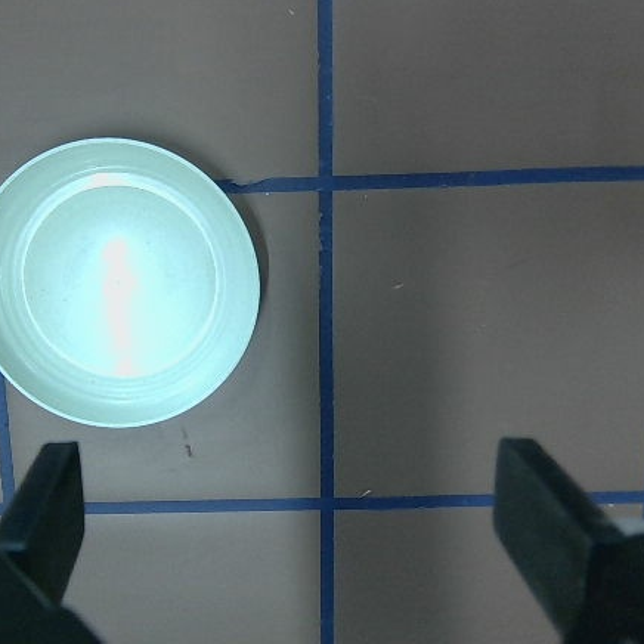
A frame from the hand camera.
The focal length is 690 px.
Find the depth of the plate seen at column 112, row 268. In cm, please.
roughly 48.1 centimeters

What would you say the width of the plate seen at column 112, row 268 is? In cm, please.
roughly 19.7 centimeters

